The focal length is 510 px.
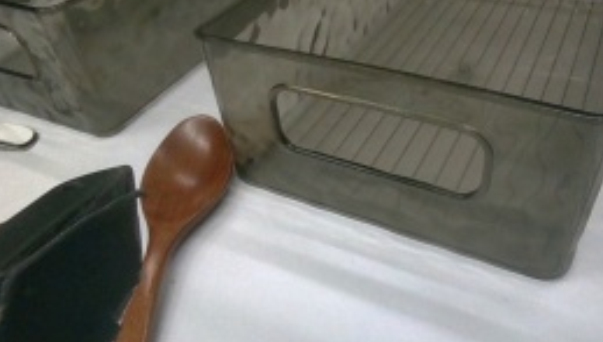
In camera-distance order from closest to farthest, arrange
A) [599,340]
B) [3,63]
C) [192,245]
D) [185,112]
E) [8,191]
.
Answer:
1. [599,340]
2. [192,245]
3. [8,191]
4. [185,112]
5. [3,63]

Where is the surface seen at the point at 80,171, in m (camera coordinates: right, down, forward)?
(-0.113, 0.000, 0.268)

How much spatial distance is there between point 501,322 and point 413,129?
0.365 ft

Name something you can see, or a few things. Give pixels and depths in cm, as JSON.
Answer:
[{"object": "wooden spoon", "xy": [161, 229], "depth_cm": 21.2}]

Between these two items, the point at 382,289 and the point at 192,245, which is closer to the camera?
the point at 382,289

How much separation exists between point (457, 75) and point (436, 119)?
14.2 cm

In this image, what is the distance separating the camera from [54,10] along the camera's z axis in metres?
0.239

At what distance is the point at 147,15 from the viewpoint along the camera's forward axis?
28.4cm

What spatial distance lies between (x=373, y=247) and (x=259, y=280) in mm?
47

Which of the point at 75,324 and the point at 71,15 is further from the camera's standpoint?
the point at 71,15

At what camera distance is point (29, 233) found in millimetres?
64

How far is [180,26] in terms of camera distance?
309mm

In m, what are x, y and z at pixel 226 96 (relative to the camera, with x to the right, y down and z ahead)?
(-0.030, -0.031, 0.209)

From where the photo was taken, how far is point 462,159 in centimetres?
23.5

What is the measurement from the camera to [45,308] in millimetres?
63

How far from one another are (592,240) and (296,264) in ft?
0.386

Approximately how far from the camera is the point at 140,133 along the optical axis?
287 mm

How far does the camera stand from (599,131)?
0.136 meters
